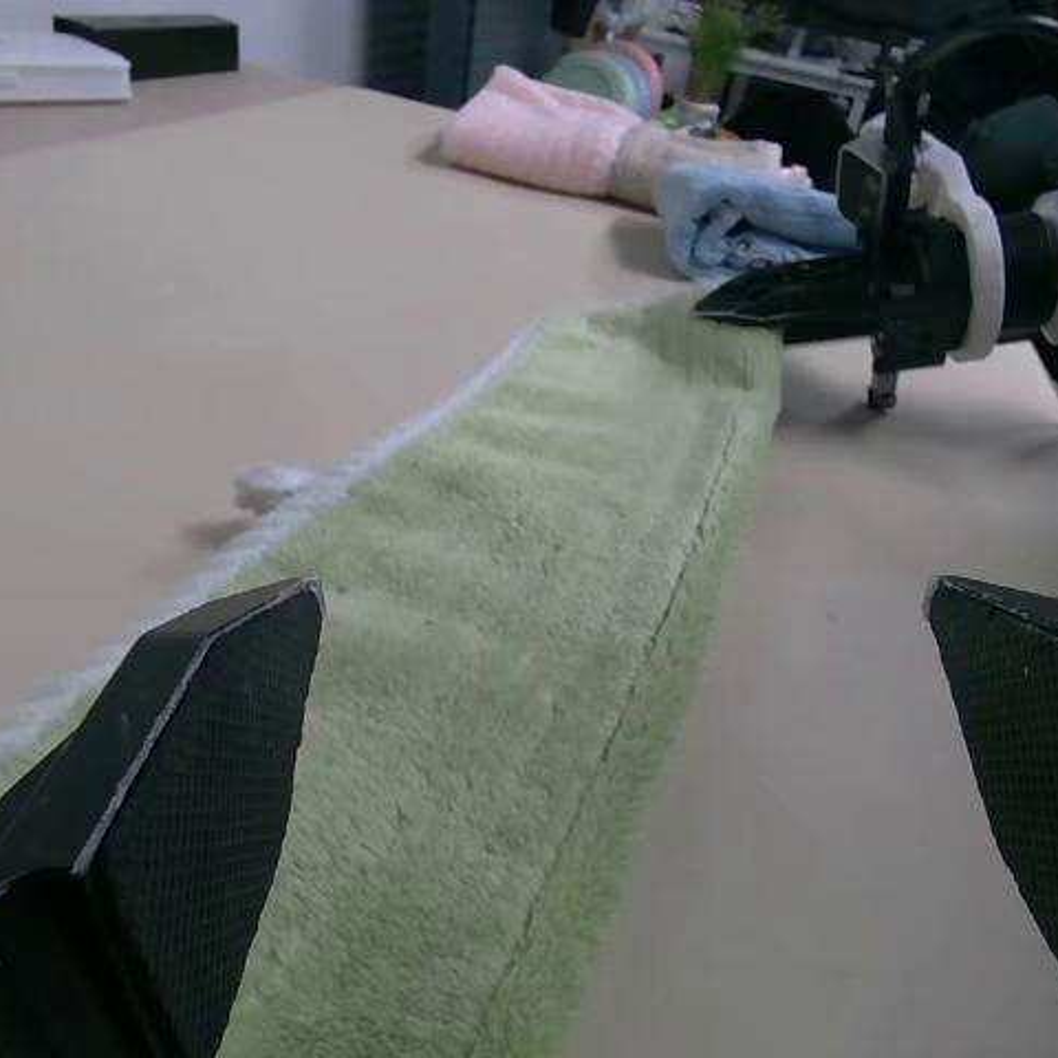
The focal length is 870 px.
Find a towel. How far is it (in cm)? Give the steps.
Location: (536, 133)
Endpoints: (462, 109), (614, 160)
Size in pixels = sqrt((614 - 462)**2 + (160 - 109)**2) = 160 px
True size ~ 11.9 cm
Distance = focal length * true size / size in pixels = 870 * 11.9 / 160 = 64.7 cm
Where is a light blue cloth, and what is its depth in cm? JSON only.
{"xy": [732, 221], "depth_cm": 49.3}
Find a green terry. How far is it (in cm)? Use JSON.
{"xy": [523, 571], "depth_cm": 23.0}
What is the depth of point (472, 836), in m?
0.164
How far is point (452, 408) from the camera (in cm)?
29.0
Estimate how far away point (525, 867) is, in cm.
16.0
